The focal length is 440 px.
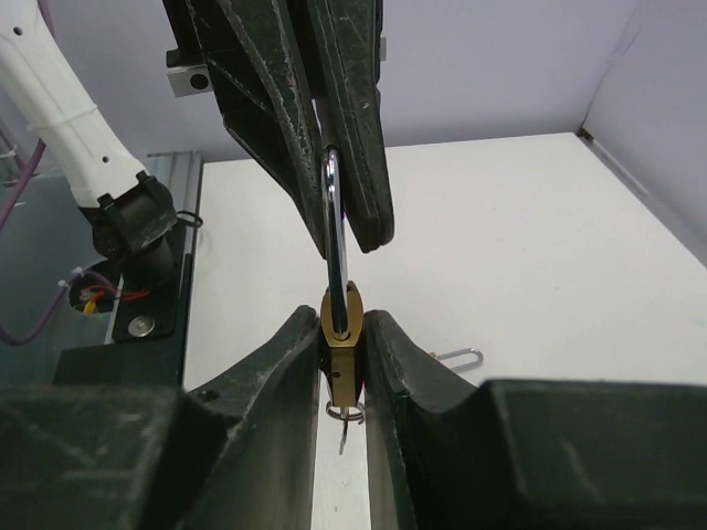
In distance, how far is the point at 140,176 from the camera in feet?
1.504

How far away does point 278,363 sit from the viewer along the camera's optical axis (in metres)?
0.088

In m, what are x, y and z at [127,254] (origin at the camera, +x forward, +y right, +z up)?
(0.483, -0.250, 0.008)

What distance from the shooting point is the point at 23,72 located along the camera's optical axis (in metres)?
0.363

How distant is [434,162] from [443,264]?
0.799ft

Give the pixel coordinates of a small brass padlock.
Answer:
(344, 358)

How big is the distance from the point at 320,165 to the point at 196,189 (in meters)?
0.640

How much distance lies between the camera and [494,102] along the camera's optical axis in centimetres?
79.8

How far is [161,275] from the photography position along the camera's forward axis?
53.5 centimetres

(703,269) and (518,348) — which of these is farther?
(703,269)

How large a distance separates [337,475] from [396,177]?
18.95 inches

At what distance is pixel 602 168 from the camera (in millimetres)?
760

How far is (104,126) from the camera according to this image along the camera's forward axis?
0.427m

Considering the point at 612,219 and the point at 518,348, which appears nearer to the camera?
the point at 518,348

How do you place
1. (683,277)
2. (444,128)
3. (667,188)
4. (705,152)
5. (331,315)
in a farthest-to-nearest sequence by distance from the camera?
(444,128), (667,188), (705,152), (683,277), (331,315)

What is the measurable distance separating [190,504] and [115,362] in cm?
52.3

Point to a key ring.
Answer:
(345, 414)

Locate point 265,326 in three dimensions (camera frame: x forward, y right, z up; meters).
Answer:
(0.519, -0.102, -0.078)

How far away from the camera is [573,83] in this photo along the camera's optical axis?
2.602 feet

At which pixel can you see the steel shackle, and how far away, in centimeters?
(334,236), 10.6 centimeters
